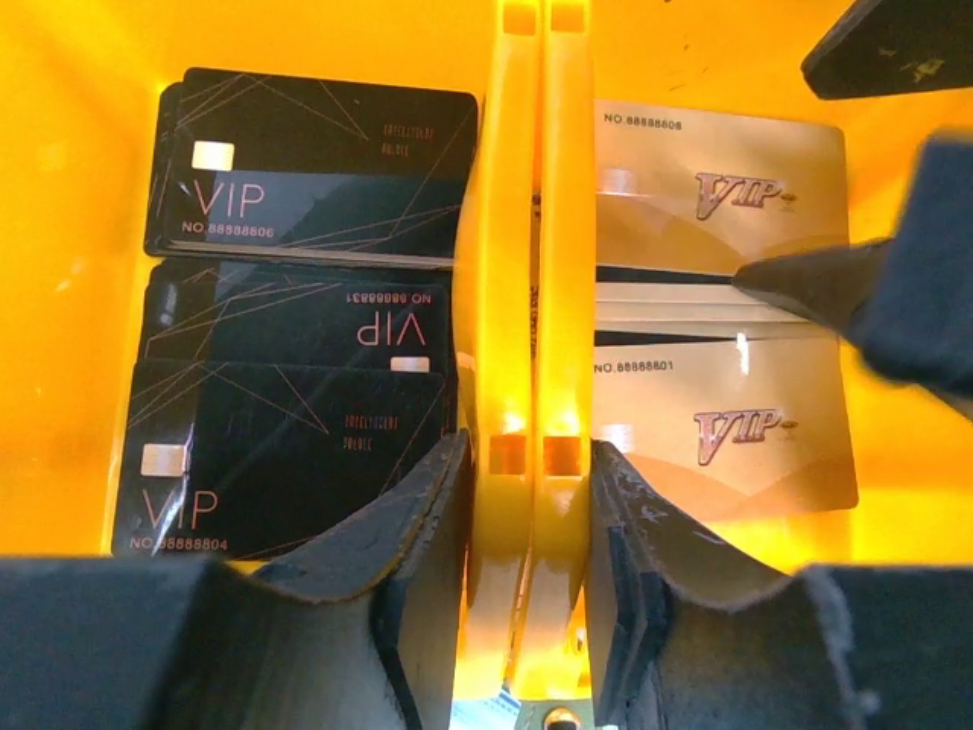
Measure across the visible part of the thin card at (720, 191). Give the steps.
Physical size ≈ 5.2 cm
Endpoints: (714, 272), (727, 114)
Size in pixels = √((727 − 714)² + (272 − 114)²) = 159 px
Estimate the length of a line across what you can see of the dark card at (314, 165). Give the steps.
Physical size ≈ 5.5 cm
Endpoints: (306, 259), (322, 82)
Size in pixels = √((322 − 306)² + (259 − 82)²) = 178 px
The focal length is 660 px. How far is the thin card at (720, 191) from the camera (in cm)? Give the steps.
Distance = focal length × physical size / size in pixels = 660 × 5.2 / 159 = 21.6 cm
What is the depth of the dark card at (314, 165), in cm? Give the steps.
Distance = focal length × physical size / size in pixels = 660 × 5.5 / 178 = 20.4 cm
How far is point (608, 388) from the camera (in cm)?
19.0
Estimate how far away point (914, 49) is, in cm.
13.9
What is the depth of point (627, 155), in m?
0.201
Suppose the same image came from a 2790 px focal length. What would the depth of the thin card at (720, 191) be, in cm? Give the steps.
Distance = focal length × physical size / size in pixels = 2790 × 5.2 / 159 = 91.2 cm
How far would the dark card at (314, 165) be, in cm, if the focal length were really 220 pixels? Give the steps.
Distance = focal length × physical size / size in pixels = 220 × 5.5 / 178 = 6.8 cm
